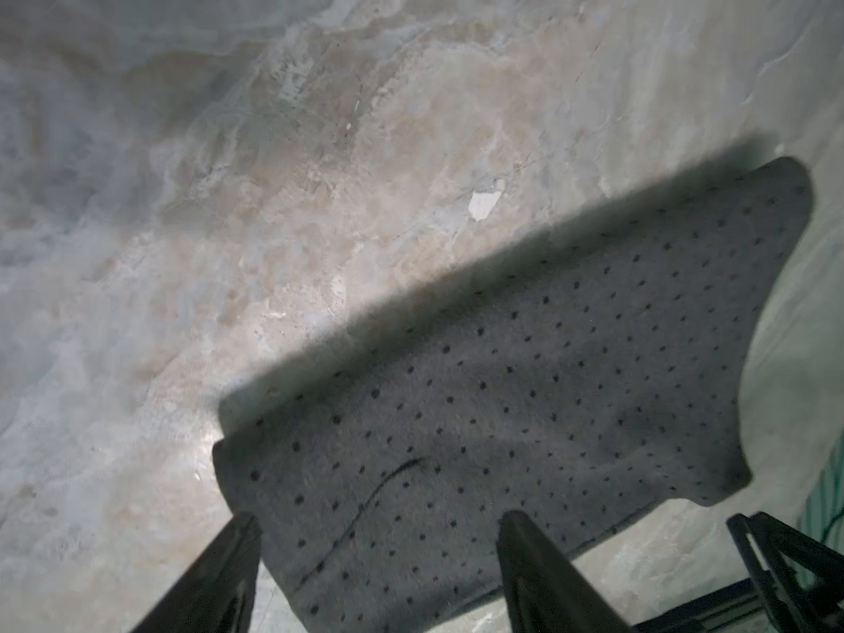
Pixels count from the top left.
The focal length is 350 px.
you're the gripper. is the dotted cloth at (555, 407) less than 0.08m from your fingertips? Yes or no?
No

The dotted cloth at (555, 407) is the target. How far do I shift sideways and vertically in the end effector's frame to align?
Right: 0.112m, down: 0.061m

